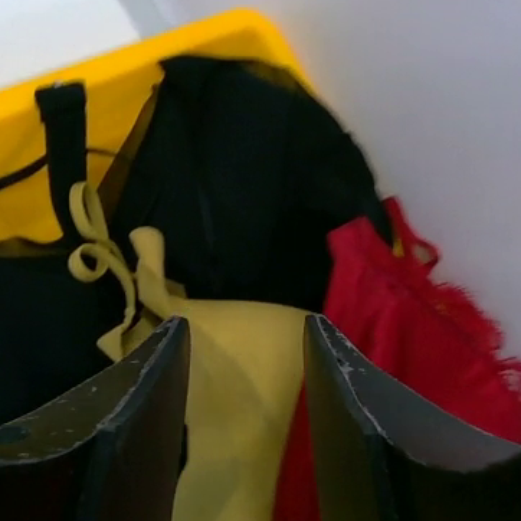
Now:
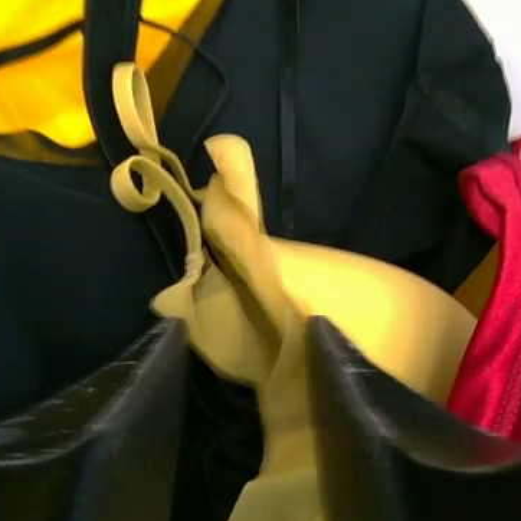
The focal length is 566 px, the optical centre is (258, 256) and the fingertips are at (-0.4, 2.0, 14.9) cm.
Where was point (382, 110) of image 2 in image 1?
[273, 190]
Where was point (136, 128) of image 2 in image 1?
[84, 226]
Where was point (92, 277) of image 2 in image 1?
[60, 328]
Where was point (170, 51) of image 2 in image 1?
[115, 166]
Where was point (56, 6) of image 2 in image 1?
[31, 149]
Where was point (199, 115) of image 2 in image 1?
[140, 208]
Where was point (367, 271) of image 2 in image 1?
[247, 312]
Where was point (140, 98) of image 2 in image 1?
[90, 205]
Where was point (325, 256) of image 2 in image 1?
[215, 306]
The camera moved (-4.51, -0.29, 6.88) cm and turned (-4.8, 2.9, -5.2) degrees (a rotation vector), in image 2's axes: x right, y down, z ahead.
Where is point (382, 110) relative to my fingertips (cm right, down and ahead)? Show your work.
Match in image 1: (273, 190)
Lens distortion: small
With the camera's turn undone = (273, 190) rotated by (4.8, -2.9, 5.2) degrees = (253, 142)
Parallax in x = 253 - 382 = -129 px
Pixels from centre = 253 - 258 = -5 px
Depth = (focal length · move right - pixels from centre · move ahead) / parallax = (566 · (-4.51) - (-5) · 6.88) / (-129) = (-2552.66 - (-34.4)) / (-129) = -2518.26 / (-129) = 19.5 cm
Right of the camera = (x - centre x) · depth / focal length = (382 - 258) · 19.5 / 566 = 4.3 cm
Down from the camera = (y - centre y) · depth / focal length = (110 - 256) · 19.5 / 566 = -5.0 cm
Offset = (right, down, depth) - fingertips = (4.3, -5.0, 19.5) - (-0.4, 2.0, 14.9) = (4.7, -7.0, 4.6) cm
Would the fingertips close on that exact spot? no
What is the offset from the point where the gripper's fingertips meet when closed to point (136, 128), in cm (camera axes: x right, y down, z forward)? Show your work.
Match in image 1: (84, 226)
Lens distortion: small
With the camera's turn undone = (84, 226) rotated by (4.8, -2.9, 5.2) degrees = (56, 160)
Parallax in x = 56 - 136 = -80 px
Pixels from centre = 56 - 258 = -202 px
Depth = (focal length · move right - pixels from centre · move ahead) / parallax = (566 · (-4.51) - (-202) · 6.88) / (-80) = (-2552.66 - (-1389.76)) / (-80) = -1162.9 / (-80) = 14.5 cm
Right of the camera = (x - centre x) · depth / focal length = (136 - 258) · 14.5 / 566 = -3.1 cm
Down from the camera = (y - centre y) · depth / focal length = (128 - 256) · 14.5 / 566 = -3.3 cm
Offset = (right, down, depth) - fingertips = (-3.1, -3.3, 14.5) - (-0.4, 2.0, 14.9) = (-2.7, -5.3, -0.4) cm
Would the fingertips close on that exact spot? no
